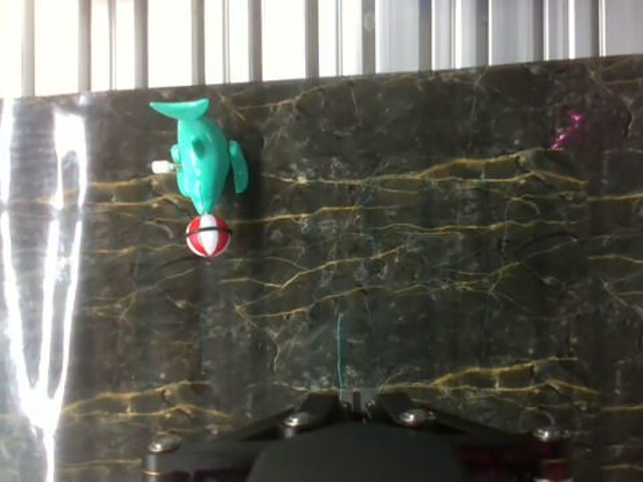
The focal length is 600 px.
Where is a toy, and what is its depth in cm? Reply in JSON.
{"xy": [208, 155], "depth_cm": 39.3}
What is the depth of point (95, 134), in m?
0.427
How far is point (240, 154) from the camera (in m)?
0.421
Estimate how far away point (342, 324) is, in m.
0.428
